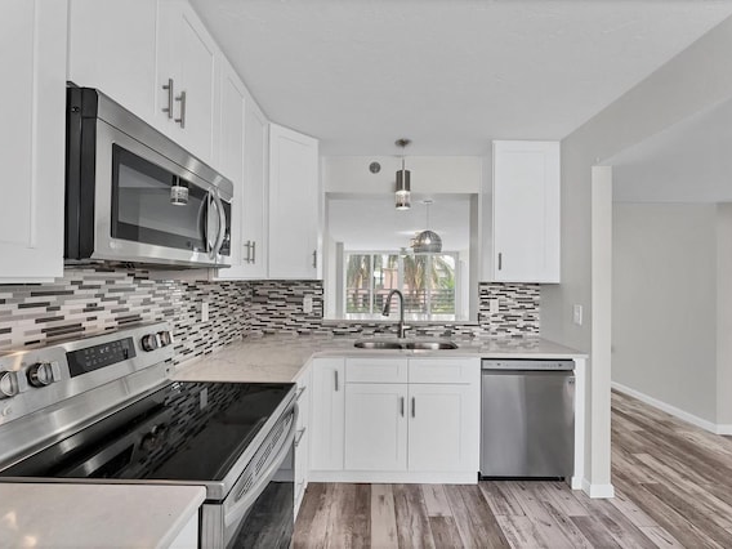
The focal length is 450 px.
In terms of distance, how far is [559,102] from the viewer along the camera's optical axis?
244 centimetres

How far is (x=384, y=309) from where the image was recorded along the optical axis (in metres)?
3.47

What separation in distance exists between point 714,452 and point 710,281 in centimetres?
150

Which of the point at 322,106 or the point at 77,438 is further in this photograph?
the point at 322,106

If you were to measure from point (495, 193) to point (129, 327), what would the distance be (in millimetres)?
2412

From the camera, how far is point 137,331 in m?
1.68

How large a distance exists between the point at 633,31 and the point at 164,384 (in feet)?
7.72

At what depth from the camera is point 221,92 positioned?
6.42 feet

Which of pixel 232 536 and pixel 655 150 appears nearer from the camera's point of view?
pixel 232 536

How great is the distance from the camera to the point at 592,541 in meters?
2.20

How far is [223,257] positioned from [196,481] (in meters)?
1.02

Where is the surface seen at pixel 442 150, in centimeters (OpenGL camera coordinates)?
(58, 93, -334)

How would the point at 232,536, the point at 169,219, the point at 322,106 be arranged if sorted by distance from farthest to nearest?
the point at 322,106
the point at 169,219
the point at 232,536

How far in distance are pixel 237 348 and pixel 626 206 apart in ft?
14.9

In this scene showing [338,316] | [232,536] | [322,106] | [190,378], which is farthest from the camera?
[338,316]

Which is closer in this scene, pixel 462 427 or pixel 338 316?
pixel 462 427

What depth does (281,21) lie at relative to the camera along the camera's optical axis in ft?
5.68

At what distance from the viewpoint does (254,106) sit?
97.8 inches

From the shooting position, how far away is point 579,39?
1802 millimetres

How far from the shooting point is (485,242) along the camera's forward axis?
11.1ft

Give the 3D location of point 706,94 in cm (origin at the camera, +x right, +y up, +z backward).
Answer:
(137, 72, -177)

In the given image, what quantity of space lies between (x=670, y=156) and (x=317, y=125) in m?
2.09

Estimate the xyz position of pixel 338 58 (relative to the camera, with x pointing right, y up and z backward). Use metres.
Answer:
(-0.12, 0.97, -2.00)
